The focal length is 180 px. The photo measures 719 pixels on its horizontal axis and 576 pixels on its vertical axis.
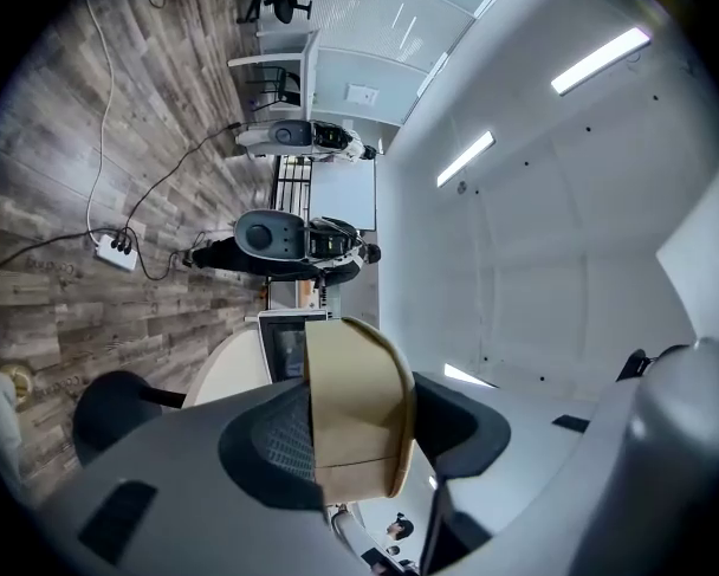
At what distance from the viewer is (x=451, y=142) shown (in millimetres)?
2603

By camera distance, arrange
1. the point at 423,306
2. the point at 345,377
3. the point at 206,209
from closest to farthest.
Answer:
the point at 345,377
the point at 206,209
the point at 423,306

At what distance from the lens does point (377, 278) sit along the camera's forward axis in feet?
11.261

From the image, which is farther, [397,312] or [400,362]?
[397,312]

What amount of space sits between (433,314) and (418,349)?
0.859m

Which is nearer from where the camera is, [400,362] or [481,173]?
[400,362]

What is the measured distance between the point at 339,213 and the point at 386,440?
2.387m

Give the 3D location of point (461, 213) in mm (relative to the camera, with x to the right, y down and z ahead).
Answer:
(2043, -1497, 3126)

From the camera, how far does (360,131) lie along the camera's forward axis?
9.870 ft

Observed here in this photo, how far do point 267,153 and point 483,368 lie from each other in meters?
4.523

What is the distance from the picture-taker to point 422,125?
98.17 inches

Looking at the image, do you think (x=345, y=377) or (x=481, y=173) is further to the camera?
(x=481, y=173)

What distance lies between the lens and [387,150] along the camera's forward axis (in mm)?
3262

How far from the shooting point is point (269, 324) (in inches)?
23.02

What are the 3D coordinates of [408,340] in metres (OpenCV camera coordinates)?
(1.018, 1.086, 3.553)

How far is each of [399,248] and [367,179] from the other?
1618 mm

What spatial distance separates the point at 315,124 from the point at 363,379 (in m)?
2.329

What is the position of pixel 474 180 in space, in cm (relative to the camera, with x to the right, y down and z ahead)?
(213.2, -200.6, 266.6)

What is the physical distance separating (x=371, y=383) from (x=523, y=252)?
10.288 feet

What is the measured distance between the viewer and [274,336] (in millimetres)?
604

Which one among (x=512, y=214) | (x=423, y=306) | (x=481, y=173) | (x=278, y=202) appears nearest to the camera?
(x=512, y=214)

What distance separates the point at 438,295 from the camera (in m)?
3.795

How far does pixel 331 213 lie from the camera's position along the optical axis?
85.60 inches
